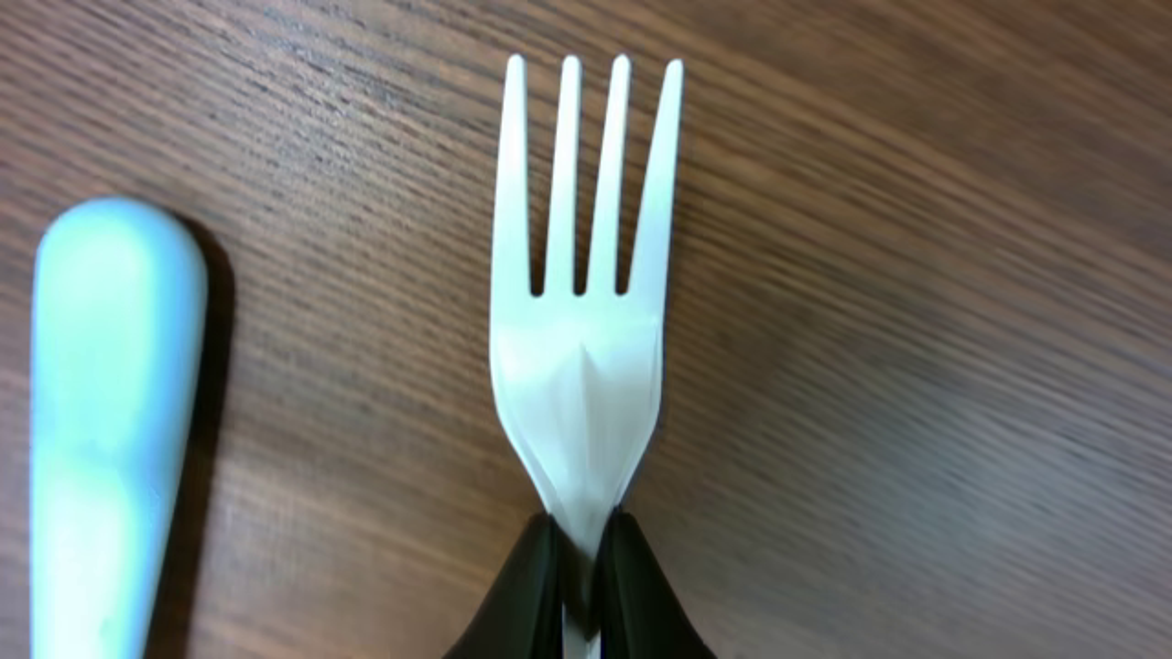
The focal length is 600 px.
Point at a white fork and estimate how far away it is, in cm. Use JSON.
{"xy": [575, 345], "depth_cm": 9.8}
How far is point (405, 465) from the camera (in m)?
0.10
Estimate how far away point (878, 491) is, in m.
0.11
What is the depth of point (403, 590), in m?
0.10
